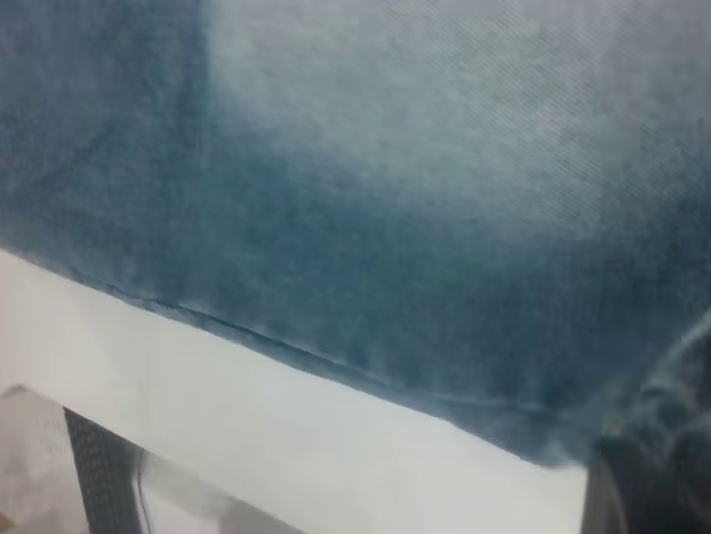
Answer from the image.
1. What is the distance between the surface at x=201, y=176 and the surface at x=14, y=299, measured point to point?
20.4 centimeters.
2. how far away is the surface at x=214, y=91 from the camera in this shot
25.6 centimeters.
3. If I drew a straight line from the surface at x=217, y=231 to the surface at x=214, y=91, how long would it be?
4.9 centimeters.
4. am i right that the surface at x=122, y=29 is further from camera than the surface at x=14, y=299
Yes or no?
No.
5. How much distance separates the camera from the surface at x=201, y=176?
27.1 centimeters.
6. whether the surface at x=161, y=346 is farther from the viewer than the surface at x=361, y=263
Yes or no?
Yes.
